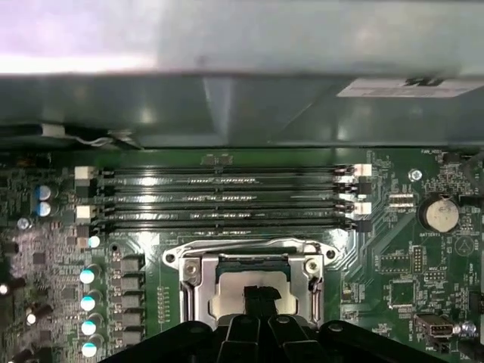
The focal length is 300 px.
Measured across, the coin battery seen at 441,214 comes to 2.3 cm.
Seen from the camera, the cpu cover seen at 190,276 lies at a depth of 16.9 cm.
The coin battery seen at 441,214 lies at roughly 17.5 cm from the camera.
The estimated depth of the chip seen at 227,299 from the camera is 16.9 cm.
